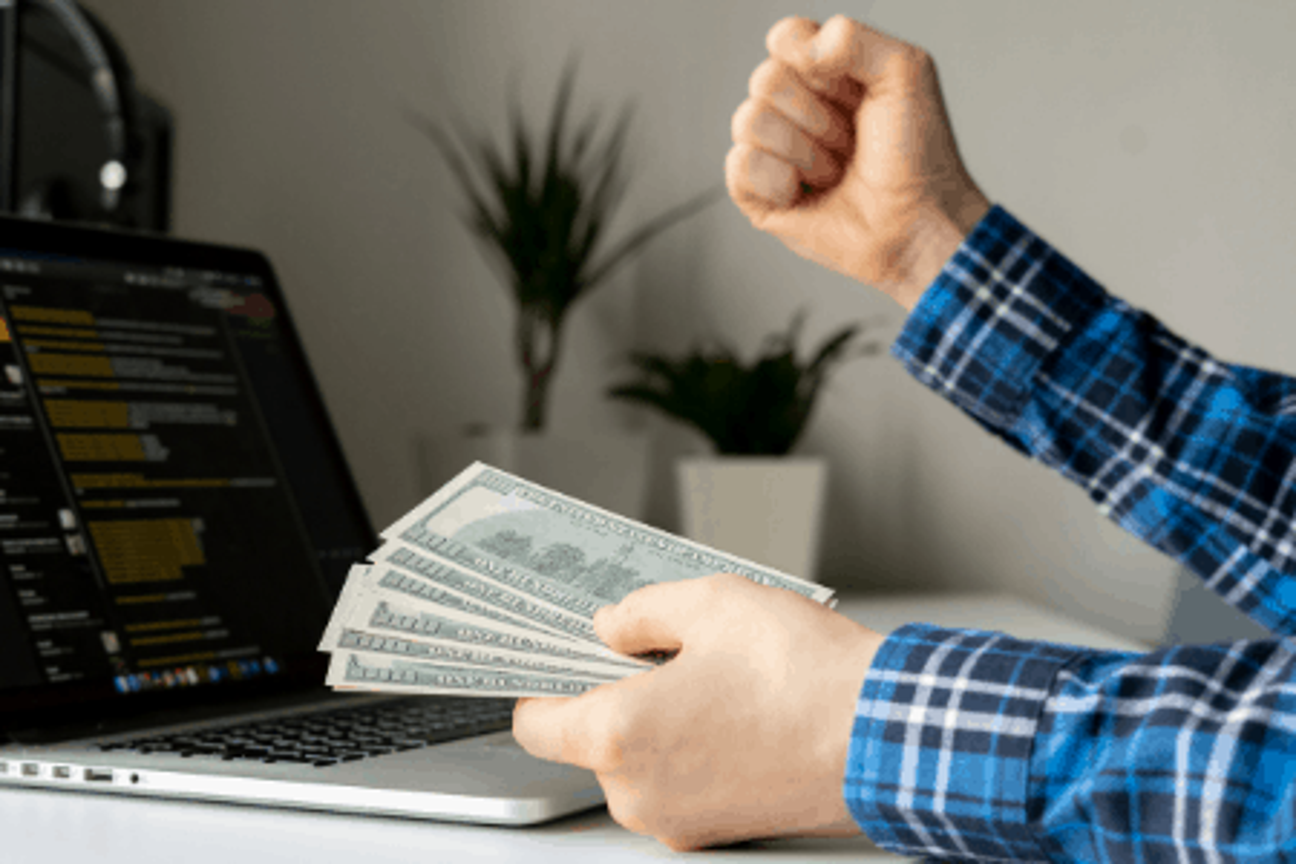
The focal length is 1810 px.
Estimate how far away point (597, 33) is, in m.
1.292
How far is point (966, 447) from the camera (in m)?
1.257
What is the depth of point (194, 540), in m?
0.690
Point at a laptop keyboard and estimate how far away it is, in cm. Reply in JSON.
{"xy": [335, 732], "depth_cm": 62.2}
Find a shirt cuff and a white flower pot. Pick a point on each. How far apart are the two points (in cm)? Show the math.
Shirt cuff: pixel (995, 318), depth: about 67.2 cm
White flower pot: pixel (551, 465), depth: about 114.8 cm
Offset in the image plane: about 20.0 cm
Depth offset = 114.8 - 67.2 = 47.6 cm
Distance = sqrt(offset in the image plane^2 + depth offset^2) = sqrt(20.0^2 + 47.6^2) = 51.6 cm
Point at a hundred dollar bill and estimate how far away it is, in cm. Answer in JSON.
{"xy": [563, 542], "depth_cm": 58.0}
